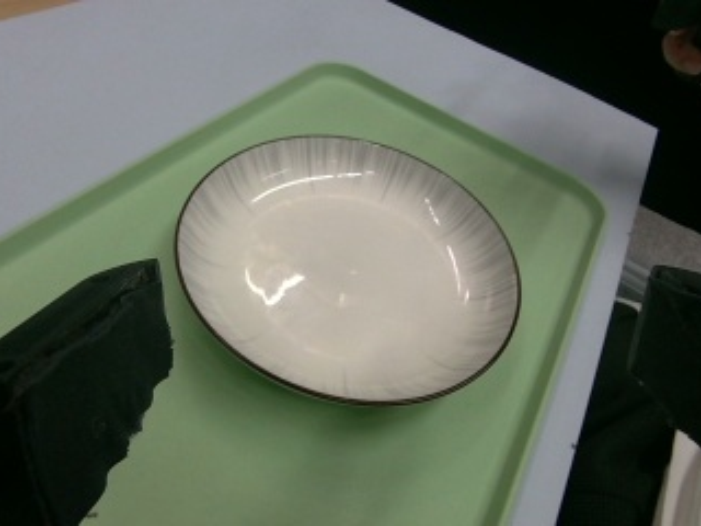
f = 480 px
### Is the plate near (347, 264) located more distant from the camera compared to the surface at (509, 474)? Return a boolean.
true

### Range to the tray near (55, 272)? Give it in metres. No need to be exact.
~0.24 metres

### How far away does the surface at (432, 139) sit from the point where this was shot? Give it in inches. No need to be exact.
~15 inches

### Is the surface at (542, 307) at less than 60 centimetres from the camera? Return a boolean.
true

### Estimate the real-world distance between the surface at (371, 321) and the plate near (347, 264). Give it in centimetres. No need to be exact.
~4 centimetres

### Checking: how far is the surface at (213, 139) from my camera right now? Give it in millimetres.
~324 millimetres

